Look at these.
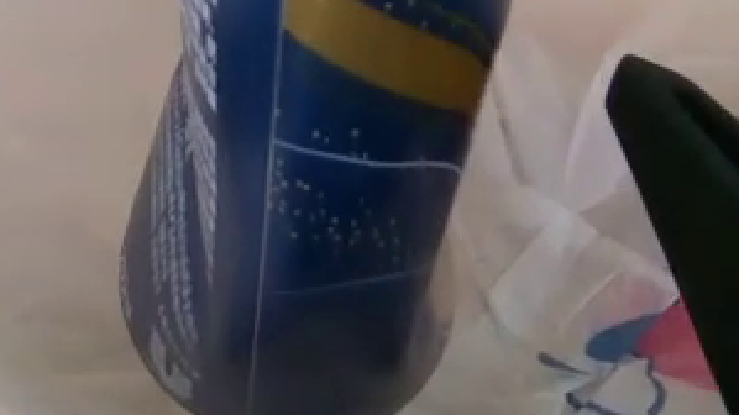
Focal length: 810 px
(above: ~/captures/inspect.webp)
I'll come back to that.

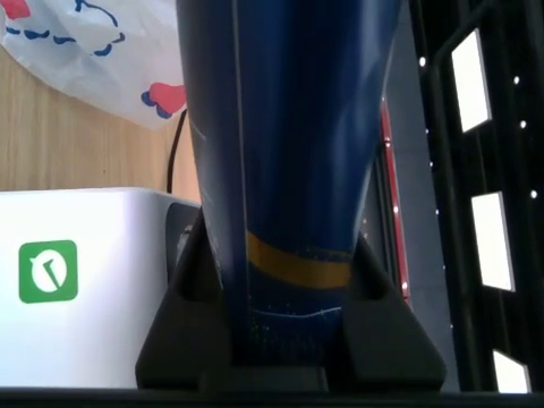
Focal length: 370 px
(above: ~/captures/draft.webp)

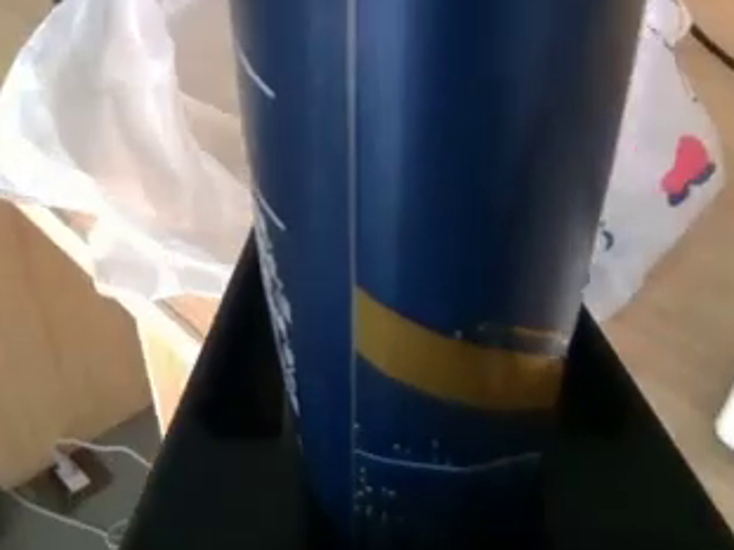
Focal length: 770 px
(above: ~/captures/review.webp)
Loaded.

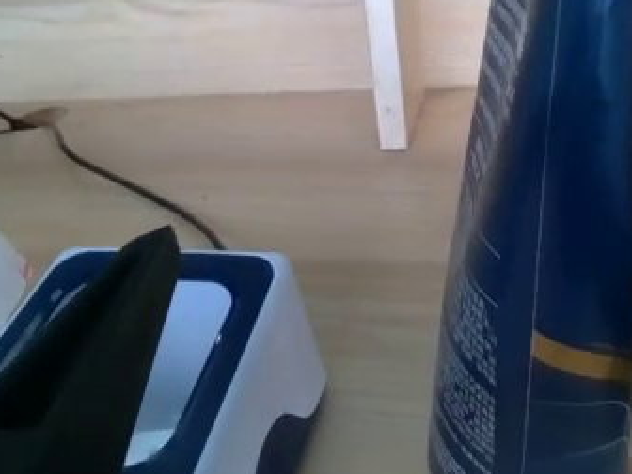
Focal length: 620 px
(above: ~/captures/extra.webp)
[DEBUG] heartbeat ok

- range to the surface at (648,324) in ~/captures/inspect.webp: 162 millimeters
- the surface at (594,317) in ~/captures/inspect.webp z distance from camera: 163 millimeters
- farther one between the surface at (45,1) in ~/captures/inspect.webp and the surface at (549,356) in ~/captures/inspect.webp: The surface at (45,1) in ~/captures/inspect.webp
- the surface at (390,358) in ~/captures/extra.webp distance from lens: 248 millimeters
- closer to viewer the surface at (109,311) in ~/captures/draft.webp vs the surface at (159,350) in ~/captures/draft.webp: The surface at (159,350) in ~/captures/draft.webp
